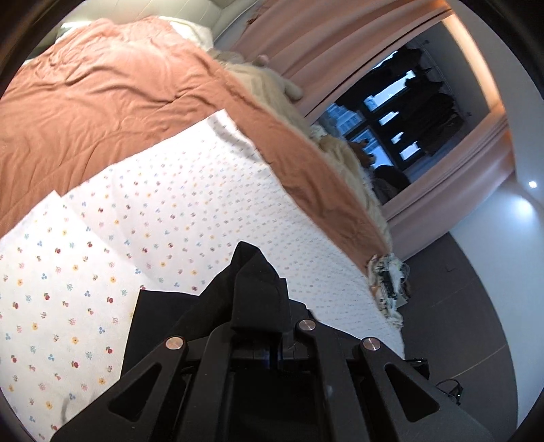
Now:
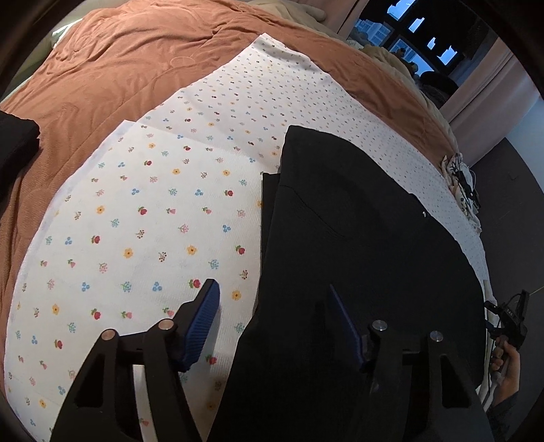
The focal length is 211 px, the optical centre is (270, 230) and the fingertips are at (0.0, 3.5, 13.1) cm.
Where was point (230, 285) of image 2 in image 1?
[98, 374]
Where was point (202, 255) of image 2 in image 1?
[82, 346]
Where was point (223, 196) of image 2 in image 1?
[105, 302]
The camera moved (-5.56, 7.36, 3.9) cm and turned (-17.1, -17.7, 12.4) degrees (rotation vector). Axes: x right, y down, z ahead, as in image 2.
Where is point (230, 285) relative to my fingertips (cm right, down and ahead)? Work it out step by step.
Same point in image 1: (98, 374)
Lens distortion: too large to triangulate
Depth by eye: about 14.2 cm
Right of the camera: about -2.8 cm
Down from the camera: about 3.9 cm
Offset = (right, down, depth) - fingertips = (-2.8, 3.9, 14.2) - (0.0, 3.5, 13.1) = (-2.8, 0.4, 1.1) cm
Between the fingers? maybe
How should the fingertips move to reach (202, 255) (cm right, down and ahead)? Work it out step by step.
Same point in image 1: (82, 346)
Lens distortion: too large to triangulate
Depth by eye: about 14.3 cm
Right of the camera: about -4.8 cm
Down from the camera: about 1.8 cm
Offset = (right, down, depth) - fingertips = (-4.8, 1.8, 14.3) - (0.0, 3.5, 13.1) = (-4.8, -1.7, 1.2) cm
Between the fingers? no
